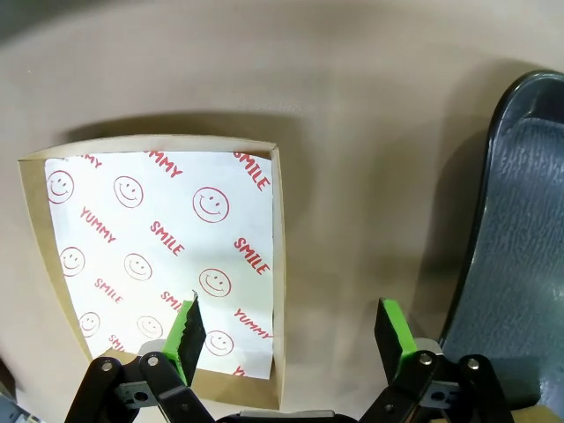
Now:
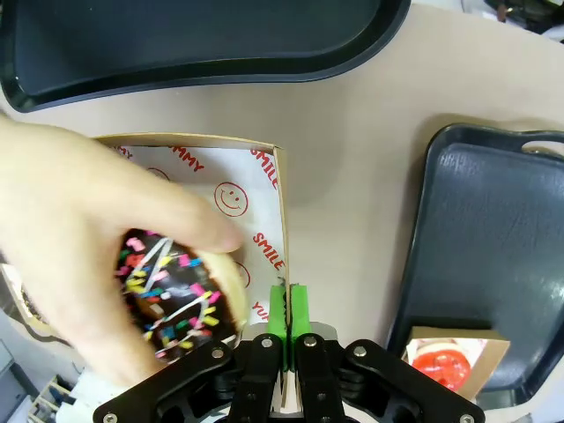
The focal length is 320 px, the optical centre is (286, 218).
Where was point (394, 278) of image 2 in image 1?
hidden
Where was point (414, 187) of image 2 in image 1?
[453, 208]
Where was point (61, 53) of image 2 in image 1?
out of view
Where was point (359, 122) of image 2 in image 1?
[333, 71]
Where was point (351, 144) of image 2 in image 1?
[318, 123]
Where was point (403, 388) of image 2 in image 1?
on the gripper
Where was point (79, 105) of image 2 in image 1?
out of view
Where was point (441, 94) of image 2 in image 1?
[497, 19]
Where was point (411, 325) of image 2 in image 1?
[429, 418]
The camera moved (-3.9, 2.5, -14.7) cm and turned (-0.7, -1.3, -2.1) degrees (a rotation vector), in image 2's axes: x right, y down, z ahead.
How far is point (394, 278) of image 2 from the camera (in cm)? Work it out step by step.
Same point in image 1: hidden, so can't triangulate
Estimated depth: about 31.5 cm
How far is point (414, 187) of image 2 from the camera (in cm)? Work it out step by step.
Same point in image 1: (453, 208)
Lens distortion: too large to triangulate
Estimated depth: about 27.5 cm
